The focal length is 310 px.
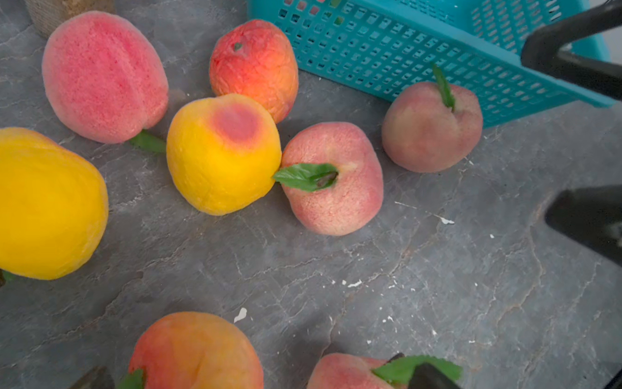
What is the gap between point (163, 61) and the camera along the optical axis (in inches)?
10.18

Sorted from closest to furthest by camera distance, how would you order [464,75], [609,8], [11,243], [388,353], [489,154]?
1. [11,243]
2. [609,8]
3. [388,353]
4. [464,75]
5. [489,154]

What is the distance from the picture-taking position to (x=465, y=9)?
47.0cm

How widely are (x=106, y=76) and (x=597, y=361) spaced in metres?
0.486

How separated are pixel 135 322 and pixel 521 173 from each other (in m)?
0.431

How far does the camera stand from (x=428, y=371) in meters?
0.093

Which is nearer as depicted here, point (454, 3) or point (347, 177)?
point (347, 177)

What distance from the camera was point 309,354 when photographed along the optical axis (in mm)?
229

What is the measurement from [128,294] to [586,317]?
0.441 metres

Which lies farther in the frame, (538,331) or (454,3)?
(454,3)

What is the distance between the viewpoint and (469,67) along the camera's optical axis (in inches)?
11.24

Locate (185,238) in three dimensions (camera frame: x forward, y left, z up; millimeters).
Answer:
(217, 93, -30)

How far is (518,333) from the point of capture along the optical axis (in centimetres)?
32.1

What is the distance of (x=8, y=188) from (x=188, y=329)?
10.6 cm

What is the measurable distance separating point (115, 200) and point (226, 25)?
0.196 meters

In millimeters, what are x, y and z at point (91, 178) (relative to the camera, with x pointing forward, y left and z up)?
(155, 122, 8)

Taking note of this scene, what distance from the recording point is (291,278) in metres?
0.242

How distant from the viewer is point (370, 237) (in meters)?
0.287

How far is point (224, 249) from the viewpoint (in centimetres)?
22.7

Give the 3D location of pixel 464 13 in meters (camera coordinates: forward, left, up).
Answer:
(0.471, -0.204, 0.230)

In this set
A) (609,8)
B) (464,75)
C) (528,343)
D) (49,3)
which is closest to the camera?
(609,8)

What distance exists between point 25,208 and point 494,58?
1.031ft

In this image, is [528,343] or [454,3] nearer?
[528,343]
